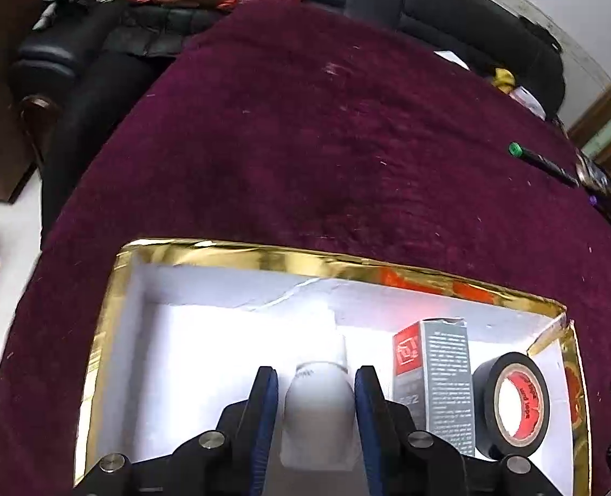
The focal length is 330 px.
depth of the white bottle seen at column 320, row 415
Measure in centimetres. Digits only. 10
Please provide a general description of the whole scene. A gripper with dark fingers reaches into a white container with a shiny gold rim, which holds a white bottle, a small grey and red carton and a roll of black tape. The container rests on a dark maroon cloth, on which a dark pen with a green end also lies. Black seating and assorted items are visible in the background.
Range to the gold-rimmed tray seen at column 257, row 255? Measure in centimetres. Digits only. 12
camera to the spot at pixel column 303, row 53 distance pls
Measure in centimetres. Digits only. 28
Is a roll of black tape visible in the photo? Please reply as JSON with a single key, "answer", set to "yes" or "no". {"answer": "yes"}
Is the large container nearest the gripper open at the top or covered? The container is open at the top.
How far does the camera sit from the spot at pixel column 102, row 371? Measure in centimetres. Digits only. 8
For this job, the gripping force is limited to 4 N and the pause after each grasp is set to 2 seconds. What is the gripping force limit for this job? The gripping force limit is 4 N.
